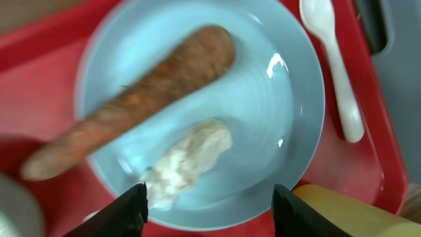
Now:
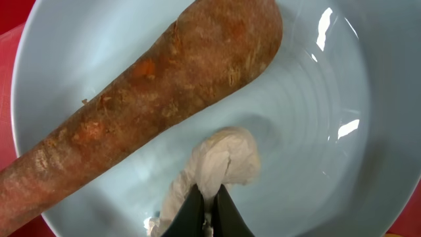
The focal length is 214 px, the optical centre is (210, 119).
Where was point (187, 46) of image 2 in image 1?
[187, 57]
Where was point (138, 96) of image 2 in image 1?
[160, 82]
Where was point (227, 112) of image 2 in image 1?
[206, 100]
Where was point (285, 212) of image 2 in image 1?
[245, 169]
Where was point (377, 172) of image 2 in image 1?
[301, 140]
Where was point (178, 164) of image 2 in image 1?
[174, 133]
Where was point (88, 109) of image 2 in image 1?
[132, 88]
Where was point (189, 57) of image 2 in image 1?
[188, 62]
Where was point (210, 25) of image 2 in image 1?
[198, 47]
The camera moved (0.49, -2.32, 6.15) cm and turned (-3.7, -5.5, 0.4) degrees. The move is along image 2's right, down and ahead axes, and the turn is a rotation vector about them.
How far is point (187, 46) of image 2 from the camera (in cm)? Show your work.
Same point in image 1: (187, 57)
Lens distortion: small
Corrected for the turn = (187, 57) rotated by (3.7, 5.5, -0.4) degrees = (207, 42)
Shift in x = 207 − 187 = 20 px
Pixels from centre = 207 − 210 = -3 px
Depth = (focal length × move right − pixels from centre × move ahead) ÷ shift = (214 × 0.49 − (-3) × 6.15) ÷ 20 = (104.86 − (-18.45)) ÷ 20 = 123.31 ÷ 20 = 6.2 cm
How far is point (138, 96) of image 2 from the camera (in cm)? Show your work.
Same point in image 1: (160, 82)
Lens distortion: small
Corrected for the turn = (160, 82) rotated by (3.7, 5.5, -0.4) degrees = (180, 69)
Shift in x = 180 − 138 = 42 px
Pixels from centre = 180 − 210 = -30 px
Depth = (focal length × move right − pixels from centre × move ahead) ÷ shift = (214 × 0.49 − (-30) × 6.15) ÷ 42 = (104.86 − (-184.5)) ÷ 42 = 289.36 ÷ 42 = 6.9 cm
